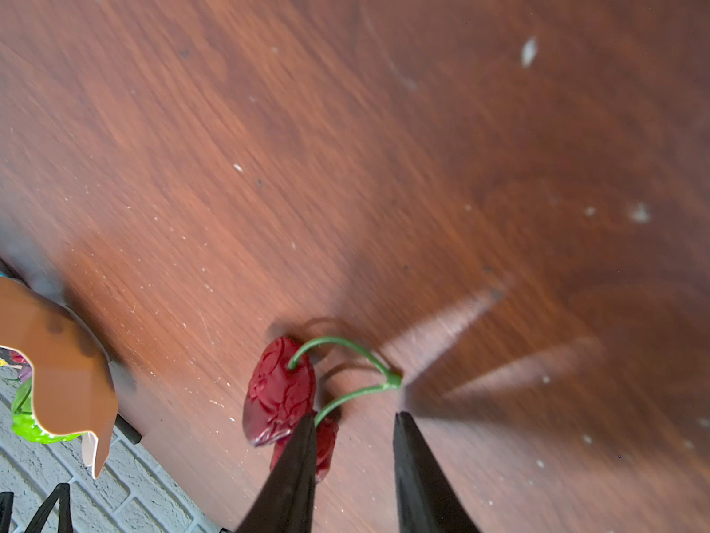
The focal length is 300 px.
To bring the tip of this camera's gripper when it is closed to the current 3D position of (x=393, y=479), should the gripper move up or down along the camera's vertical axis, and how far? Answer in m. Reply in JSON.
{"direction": "down", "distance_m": 0.037}

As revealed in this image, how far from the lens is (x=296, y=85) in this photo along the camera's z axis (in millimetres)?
65

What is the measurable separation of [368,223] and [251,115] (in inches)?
1.54

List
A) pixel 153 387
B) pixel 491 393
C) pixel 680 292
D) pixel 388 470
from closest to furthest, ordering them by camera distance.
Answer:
pixel 680 292 < pixel 491 393 < pixel 388 470 < pixel 153 387

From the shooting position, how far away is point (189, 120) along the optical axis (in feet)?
0.289

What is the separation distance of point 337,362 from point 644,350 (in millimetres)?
82

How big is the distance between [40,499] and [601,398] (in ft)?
3.244

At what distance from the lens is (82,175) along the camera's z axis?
14.7 centimetres

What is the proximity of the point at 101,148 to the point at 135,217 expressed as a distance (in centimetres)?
2.9

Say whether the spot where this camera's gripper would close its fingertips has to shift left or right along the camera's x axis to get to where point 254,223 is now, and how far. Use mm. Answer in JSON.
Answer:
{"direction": "left", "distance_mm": 31}

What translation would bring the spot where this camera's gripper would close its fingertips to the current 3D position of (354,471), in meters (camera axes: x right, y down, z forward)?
(0.001, 0.044, 0.052)

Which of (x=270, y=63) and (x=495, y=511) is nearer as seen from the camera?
(x=270, y=63)

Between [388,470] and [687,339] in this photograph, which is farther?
[388,470]

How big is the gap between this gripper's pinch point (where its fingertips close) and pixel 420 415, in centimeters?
2.3

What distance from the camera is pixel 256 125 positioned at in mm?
76

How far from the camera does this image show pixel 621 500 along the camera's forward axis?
74mm

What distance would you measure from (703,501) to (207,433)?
0.307 metres

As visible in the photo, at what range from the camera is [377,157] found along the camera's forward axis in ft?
0.208

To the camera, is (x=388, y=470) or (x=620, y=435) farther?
(x=388, y=470)

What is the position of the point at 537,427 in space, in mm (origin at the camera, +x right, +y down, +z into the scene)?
(46, 38, 76)

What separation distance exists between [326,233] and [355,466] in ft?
0.377

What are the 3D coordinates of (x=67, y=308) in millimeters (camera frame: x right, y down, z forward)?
(-317, 44, 332)

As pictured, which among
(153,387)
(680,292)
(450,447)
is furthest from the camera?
(153,387)

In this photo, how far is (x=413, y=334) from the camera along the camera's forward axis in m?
0.083

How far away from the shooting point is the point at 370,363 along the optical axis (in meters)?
0.099

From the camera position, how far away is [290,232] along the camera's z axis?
0.089 meters

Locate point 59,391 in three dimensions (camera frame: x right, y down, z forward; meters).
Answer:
(-0.249, 0.099, 0.255)
